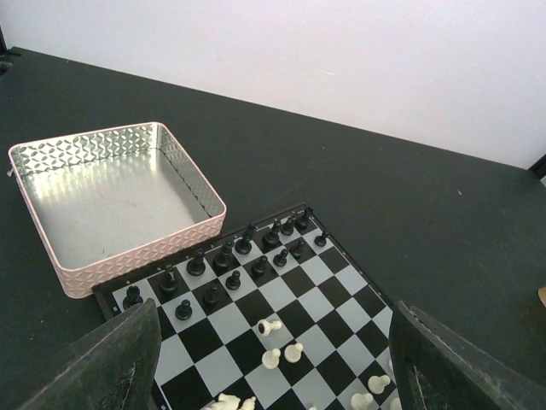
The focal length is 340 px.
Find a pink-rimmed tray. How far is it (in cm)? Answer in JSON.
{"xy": [137, 257], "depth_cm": 32.0}
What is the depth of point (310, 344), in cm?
33.4
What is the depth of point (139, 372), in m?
0.083
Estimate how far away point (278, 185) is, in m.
0.500
